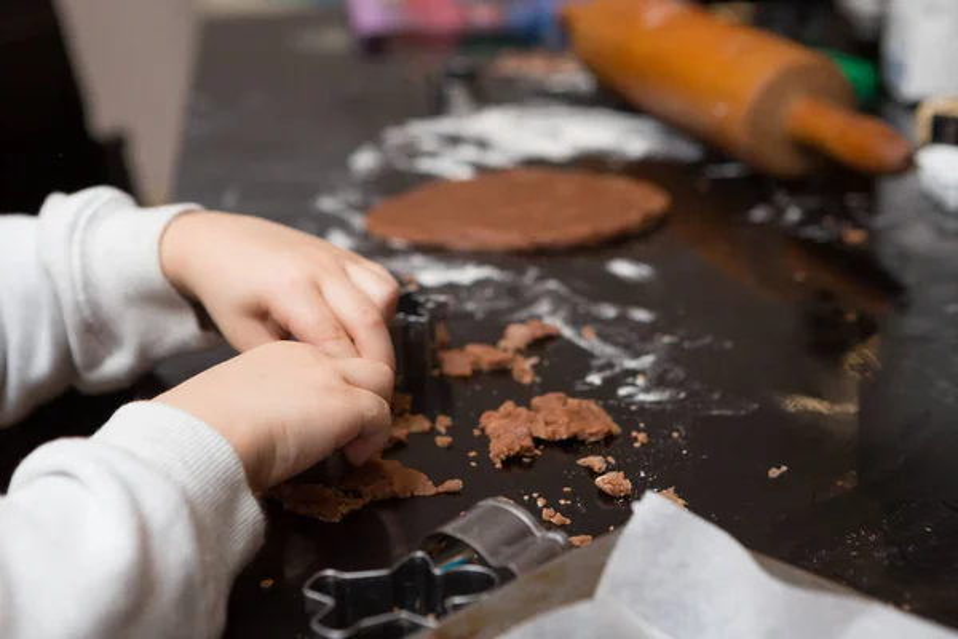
**Question:** Along whichever side is longest, how long is the brown cookie dough seen at x=519, y=210, in centimeters? Digits only.
**Answer:** 16.0

**Question:** I want to know how far the brown cookie dough seen at x=519, y=210 is from the camera. Answer in centimeters. Digits only.
**Answer:** 83.9

**Question:** Is the width of the white sweater cuff seen at x=115, y=285 above 5 centimeters?
**Answer:** yes

